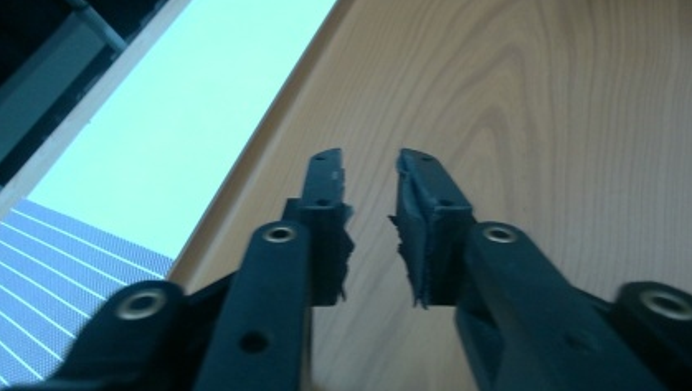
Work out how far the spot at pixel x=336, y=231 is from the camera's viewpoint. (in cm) Its depth is about 8.4 centimetres.
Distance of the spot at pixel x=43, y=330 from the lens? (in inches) I'd estimate 9.0 inches.
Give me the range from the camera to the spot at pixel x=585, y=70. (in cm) 18.9 centimetres or so.
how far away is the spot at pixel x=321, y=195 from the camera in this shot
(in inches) Roughly 3.4 inches from the viewpoint.
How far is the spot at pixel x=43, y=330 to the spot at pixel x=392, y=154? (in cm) That's roughly 24.7 centimetres.
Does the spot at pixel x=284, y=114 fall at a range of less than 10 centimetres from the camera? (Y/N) N
